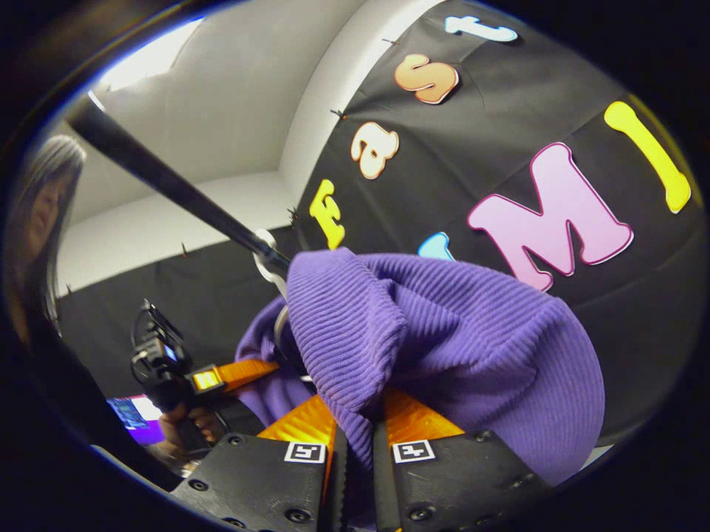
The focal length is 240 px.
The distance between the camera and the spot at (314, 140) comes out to 69.6 inches.
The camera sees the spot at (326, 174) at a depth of 41.3 inches.
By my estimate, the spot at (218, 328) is 44.7 inches from the camera.
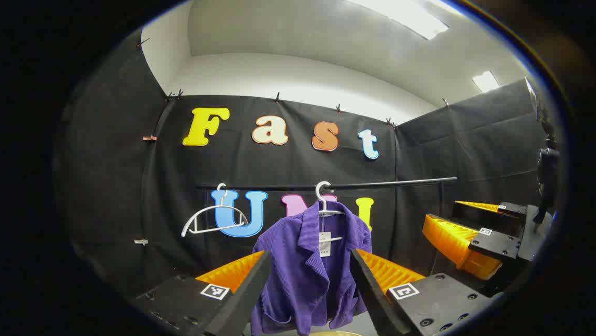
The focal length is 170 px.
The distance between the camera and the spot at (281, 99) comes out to 47.6 inches.
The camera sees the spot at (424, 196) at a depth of 35.2 inches.
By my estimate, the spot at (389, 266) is 3.5 inches from the camera.
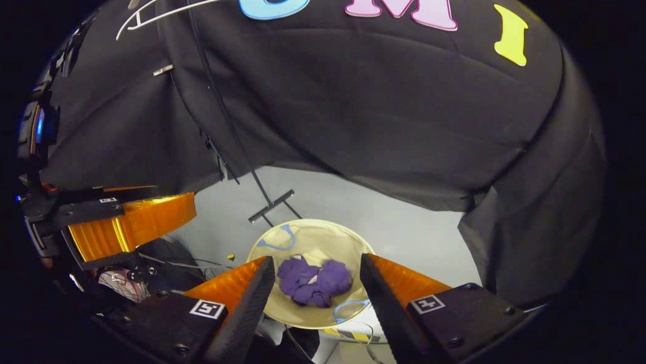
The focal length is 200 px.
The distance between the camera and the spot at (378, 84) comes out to 21.2 inches.
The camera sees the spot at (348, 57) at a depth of 19.3 inches.
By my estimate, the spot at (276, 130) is 34.2 inches from the camera.
